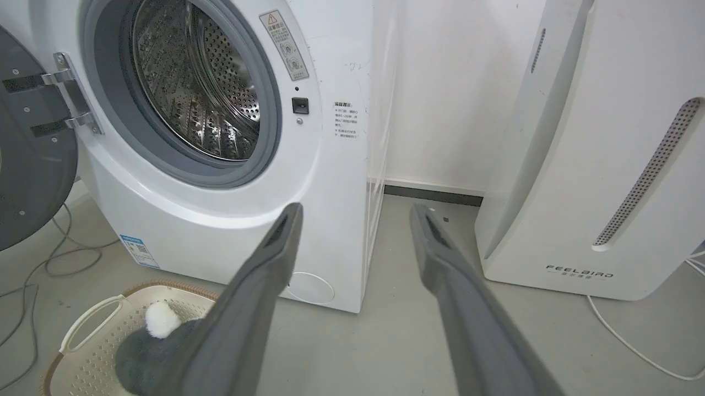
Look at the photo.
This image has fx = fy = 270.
> Can you tell me which is farther away, pixel (584,185) or pixel (308,324)?
pixel (308,324)
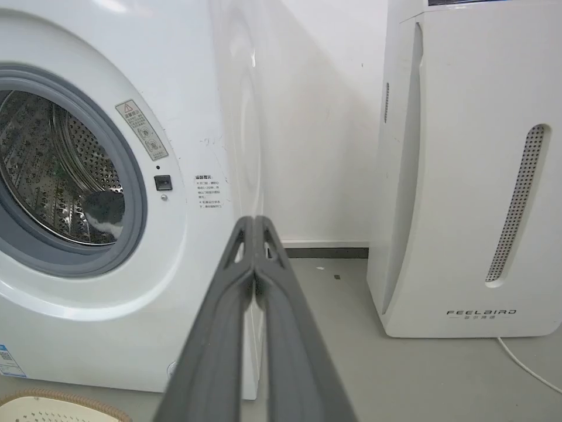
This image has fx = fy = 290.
> Can you tell me which is farther away, pixel (326,147) or pixel (182,65)?
pixel (326,147)
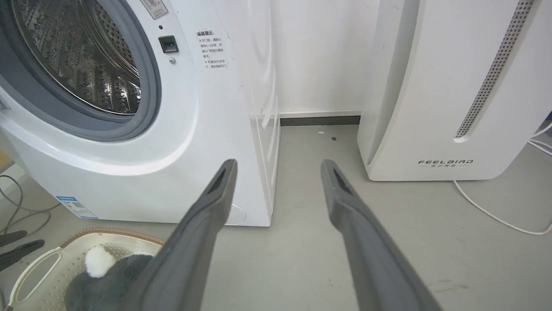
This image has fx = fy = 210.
> Can you tell me which is farther away, pixel (109,295) or pixel (127,105)?
pixel (127,105)
